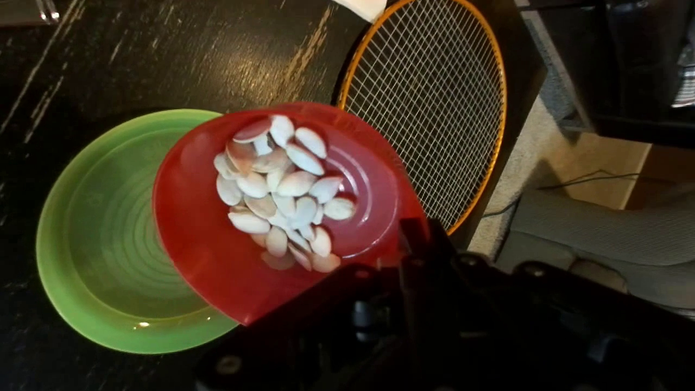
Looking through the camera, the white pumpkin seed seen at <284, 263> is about 8.4 inches away.
